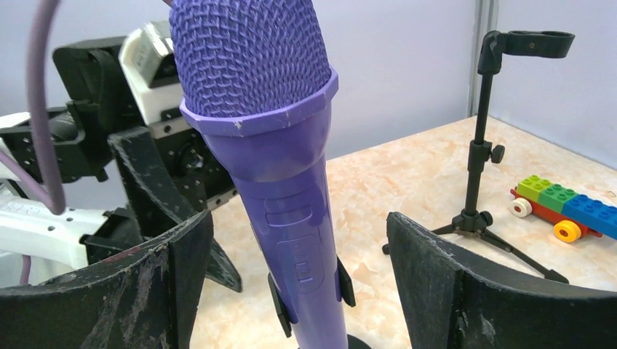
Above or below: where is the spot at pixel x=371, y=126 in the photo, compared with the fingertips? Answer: above
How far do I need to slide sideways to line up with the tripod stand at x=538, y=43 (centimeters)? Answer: right 22.4 centimeters
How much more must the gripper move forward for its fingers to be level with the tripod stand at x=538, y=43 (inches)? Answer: 8.2 inches
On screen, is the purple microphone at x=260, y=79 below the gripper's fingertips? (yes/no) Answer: no
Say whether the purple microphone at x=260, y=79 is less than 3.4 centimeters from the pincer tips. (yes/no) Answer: no
